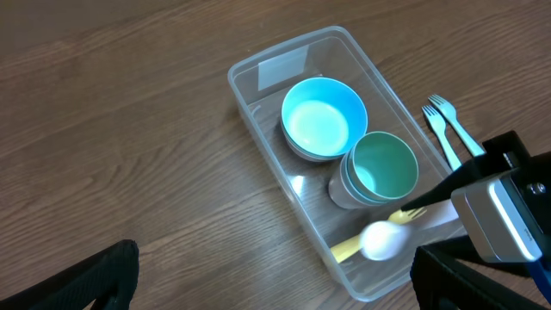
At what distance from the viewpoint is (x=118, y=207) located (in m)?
0.384

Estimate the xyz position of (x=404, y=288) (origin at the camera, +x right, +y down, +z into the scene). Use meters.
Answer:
(0.176, 0.182, 0.381)

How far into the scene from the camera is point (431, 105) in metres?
0.481

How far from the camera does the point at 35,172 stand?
389 millimetres

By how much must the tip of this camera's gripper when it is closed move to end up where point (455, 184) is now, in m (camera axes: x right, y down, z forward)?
(0.137, -0.012, 0.116)

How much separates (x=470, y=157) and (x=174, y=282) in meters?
0.486

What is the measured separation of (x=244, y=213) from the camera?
396mm

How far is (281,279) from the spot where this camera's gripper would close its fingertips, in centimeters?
30.5

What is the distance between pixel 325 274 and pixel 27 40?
1.967 ft

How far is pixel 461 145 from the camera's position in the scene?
45.9 cm

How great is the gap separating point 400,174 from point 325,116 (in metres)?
0.153

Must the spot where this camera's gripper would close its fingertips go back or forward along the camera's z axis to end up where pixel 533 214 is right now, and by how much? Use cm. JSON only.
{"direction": "forward", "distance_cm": 4.9}

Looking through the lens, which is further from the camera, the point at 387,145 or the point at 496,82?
the point at 496,82

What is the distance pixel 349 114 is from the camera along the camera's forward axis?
0.422 meters

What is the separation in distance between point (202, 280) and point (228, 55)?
35.5 centimetres

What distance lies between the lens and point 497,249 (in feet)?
0.478

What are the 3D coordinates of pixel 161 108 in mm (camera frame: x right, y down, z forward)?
(-180, -73, 437)

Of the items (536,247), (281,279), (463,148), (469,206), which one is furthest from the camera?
(463,148)

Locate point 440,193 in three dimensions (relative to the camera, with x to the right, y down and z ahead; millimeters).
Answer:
(133, 30, 225)

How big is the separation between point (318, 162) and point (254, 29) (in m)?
0.270

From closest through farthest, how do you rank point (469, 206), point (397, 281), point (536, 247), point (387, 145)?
point (536, 247)
point (469, 206)
point (397, 281)
point (387, 145)

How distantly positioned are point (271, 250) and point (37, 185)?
0.337 meters

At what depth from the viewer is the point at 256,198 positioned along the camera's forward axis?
0.404m

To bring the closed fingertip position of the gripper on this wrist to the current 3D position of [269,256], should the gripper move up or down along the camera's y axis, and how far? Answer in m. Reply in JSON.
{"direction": "down", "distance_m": 0.103}

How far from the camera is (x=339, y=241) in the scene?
39.4cm

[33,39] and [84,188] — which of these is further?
[33,39]

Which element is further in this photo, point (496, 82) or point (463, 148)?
point (496, 82)
